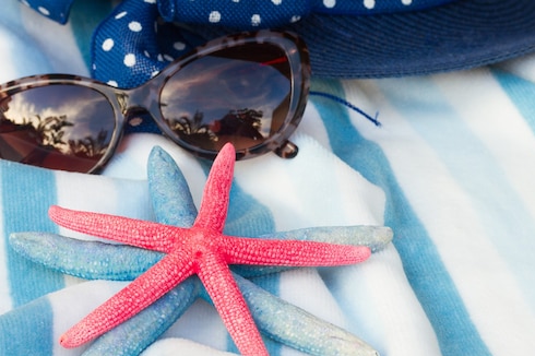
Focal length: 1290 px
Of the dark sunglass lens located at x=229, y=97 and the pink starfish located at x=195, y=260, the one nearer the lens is the pink starfish.
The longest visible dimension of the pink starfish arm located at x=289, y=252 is 59 mm.
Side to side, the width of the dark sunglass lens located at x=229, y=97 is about 61 mm.
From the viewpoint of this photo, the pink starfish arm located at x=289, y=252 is 510 mm away.
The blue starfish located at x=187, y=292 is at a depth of 504 mm.
